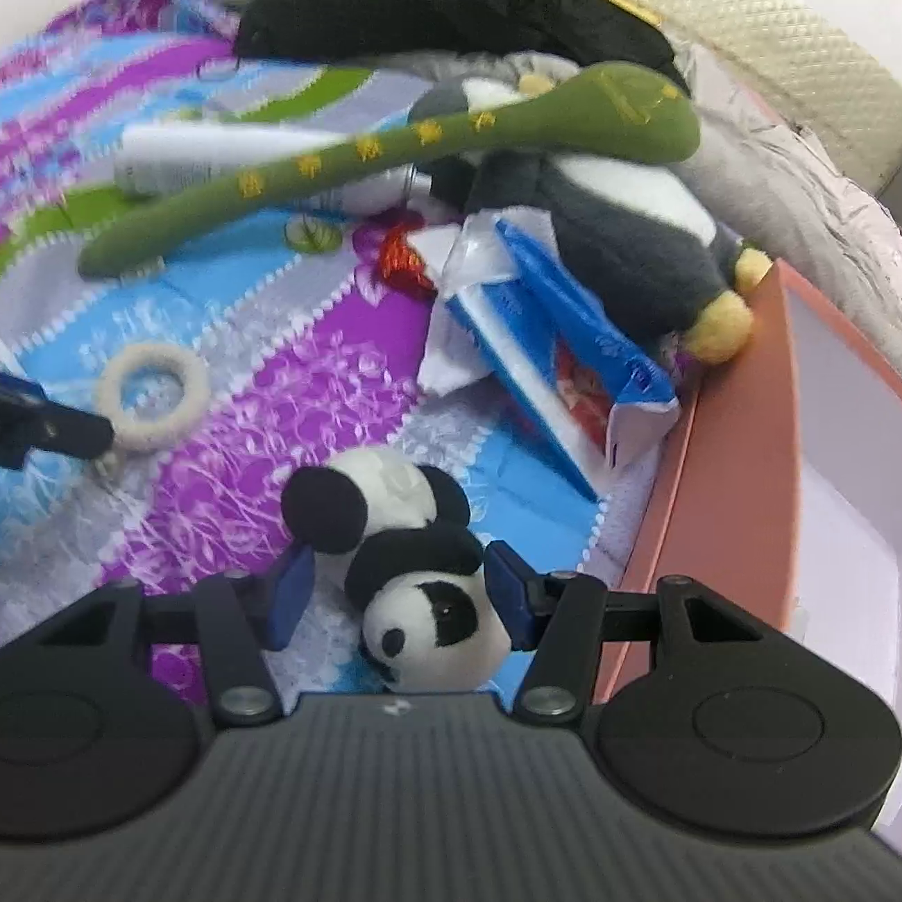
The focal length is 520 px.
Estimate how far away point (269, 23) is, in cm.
45.3
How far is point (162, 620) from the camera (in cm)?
8.8
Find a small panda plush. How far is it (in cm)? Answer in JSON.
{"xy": [384, 524], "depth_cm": 15.4}
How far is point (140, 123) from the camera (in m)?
0.369
